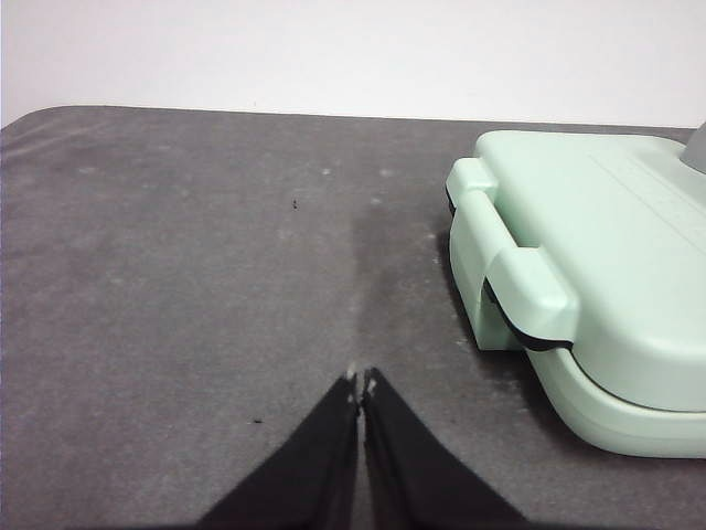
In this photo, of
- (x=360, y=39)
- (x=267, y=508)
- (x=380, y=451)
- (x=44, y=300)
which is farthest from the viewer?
(x=360, y=39)

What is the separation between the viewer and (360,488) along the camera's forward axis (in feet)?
0.740

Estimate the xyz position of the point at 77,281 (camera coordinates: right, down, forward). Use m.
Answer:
(-0.193, 0.011, 0.343)

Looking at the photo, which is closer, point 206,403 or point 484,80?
point 206,403

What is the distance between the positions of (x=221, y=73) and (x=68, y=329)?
45.9cm

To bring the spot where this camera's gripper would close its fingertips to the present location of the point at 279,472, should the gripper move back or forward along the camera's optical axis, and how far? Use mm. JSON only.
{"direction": "back", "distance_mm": 45}

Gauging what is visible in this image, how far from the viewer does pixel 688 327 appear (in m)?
0.201

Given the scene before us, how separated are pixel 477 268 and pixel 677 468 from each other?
137mm

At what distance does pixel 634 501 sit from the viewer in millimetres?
226

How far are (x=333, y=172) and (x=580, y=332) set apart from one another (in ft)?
1.167

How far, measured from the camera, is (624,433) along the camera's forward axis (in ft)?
0.716

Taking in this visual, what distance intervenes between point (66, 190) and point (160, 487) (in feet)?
1.121

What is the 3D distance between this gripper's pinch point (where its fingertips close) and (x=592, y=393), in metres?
0.137

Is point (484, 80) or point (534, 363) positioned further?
point (484, 80)

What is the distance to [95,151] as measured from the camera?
0.543 m

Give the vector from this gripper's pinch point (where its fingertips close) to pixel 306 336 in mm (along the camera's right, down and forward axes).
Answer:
(-35, 14, 185)

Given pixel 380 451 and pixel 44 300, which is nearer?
pixel 380 451

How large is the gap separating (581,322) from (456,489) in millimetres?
170

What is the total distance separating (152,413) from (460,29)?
0.596 m

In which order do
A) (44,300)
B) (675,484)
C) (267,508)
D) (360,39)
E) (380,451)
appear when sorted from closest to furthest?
(267,508) < (380,451) < (675,484) < (44,300) < (360,39)

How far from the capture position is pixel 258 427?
0.817 feet

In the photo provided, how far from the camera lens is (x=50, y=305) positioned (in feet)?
1.051

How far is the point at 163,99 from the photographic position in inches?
26.36

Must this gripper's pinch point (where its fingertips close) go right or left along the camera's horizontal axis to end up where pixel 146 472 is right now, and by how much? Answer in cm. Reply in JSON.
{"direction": "left", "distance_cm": 9.8}

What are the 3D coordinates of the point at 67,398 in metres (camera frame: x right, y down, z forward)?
(-0.151, 0.068, 0.259)

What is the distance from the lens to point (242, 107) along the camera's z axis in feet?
2.241

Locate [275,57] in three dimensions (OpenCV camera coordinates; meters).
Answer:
(-0.112, -0.269, 0.652)
